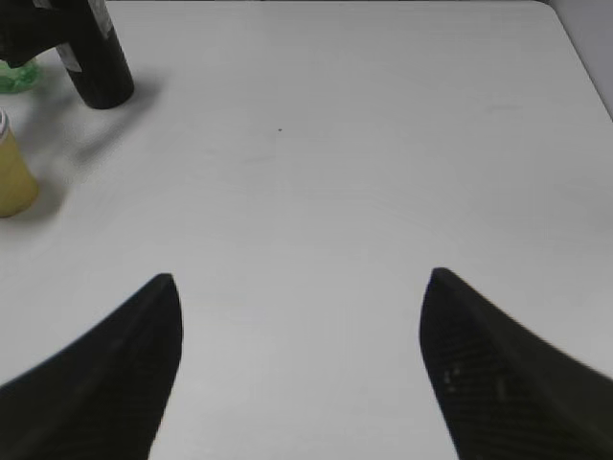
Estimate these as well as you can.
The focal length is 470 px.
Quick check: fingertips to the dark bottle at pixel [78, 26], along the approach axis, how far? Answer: ~38.1 cm.
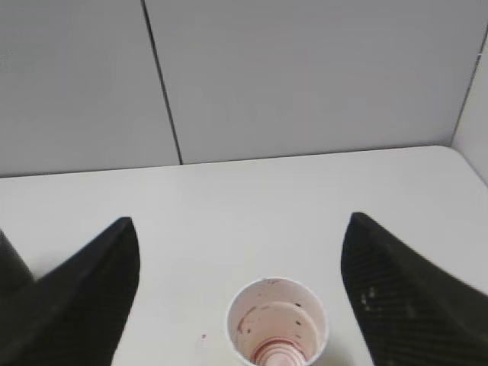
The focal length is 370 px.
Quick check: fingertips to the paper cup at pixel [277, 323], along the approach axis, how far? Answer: ~12.7 cm.
